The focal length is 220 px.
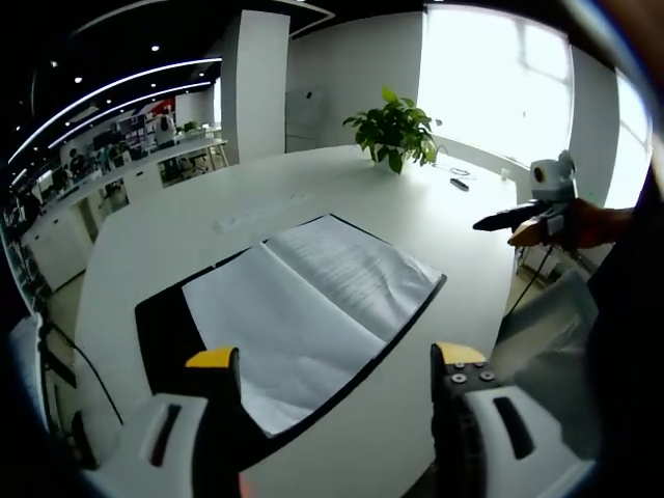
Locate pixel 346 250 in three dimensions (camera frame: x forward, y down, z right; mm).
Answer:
(413, 3, 21)

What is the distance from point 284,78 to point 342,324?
3184 millimetres

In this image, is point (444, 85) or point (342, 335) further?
point (444, 85)

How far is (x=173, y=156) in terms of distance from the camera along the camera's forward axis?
161.7 cm

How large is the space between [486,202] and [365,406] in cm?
88.7

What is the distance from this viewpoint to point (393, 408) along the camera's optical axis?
193 mm

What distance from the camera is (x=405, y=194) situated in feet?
2.302

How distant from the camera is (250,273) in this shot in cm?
35.3

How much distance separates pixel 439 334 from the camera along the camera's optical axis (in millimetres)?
274

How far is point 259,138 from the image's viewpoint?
2543 mm

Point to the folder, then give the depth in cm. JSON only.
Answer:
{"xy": [312, 301], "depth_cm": 30.9}

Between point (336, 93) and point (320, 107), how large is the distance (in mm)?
354

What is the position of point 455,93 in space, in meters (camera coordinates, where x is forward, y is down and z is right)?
(1.657, -1.686, 1.312)

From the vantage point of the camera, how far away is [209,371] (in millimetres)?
72

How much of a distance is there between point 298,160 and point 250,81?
2063 mm

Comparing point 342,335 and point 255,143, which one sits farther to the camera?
point 255,143

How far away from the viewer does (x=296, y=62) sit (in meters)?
2.639

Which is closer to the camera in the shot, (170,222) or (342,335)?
(342,335)
